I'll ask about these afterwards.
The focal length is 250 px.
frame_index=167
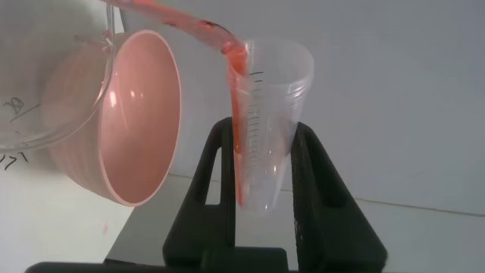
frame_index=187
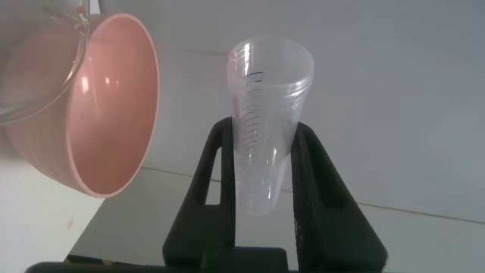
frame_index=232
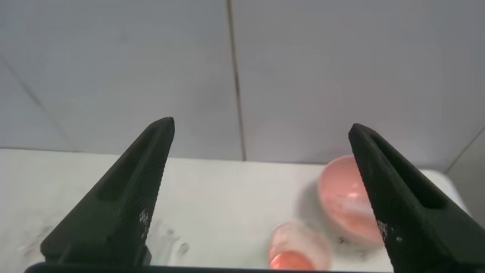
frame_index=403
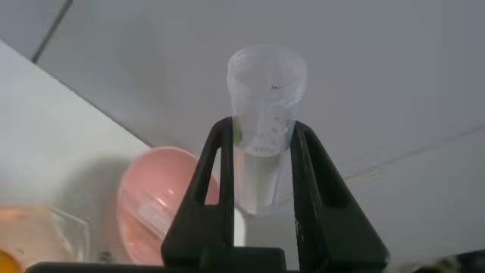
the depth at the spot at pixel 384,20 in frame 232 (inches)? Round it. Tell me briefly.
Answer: 12 in, roughly.
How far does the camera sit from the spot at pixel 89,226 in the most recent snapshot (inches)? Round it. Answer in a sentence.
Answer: Its depth is about 10 in.
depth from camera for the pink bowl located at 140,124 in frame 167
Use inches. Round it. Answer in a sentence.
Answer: The depth is 11 in.
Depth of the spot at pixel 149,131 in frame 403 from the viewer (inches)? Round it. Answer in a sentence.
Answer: I'd estimate 13 in.
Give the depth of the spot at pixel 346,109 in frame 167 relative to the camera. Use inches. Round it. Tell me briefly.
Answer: Close to 12 in.
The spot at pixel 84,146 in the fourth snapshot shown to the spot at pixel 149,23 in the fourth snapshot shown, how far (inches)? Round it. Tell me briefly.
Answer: Close to 6 in.
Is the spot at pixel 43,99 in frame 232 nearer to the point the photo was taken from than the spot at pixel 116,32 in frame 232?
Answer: no
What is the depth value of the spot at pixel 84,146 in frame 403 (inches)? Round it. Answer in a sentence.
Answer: That's 11 in.
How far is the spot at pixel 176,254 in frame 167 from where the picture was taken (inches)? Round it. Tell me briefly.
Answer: About 3 in from the camera.
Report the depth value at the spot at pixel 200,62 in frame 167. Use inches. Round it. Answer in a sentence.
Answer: I'd say 12 in.
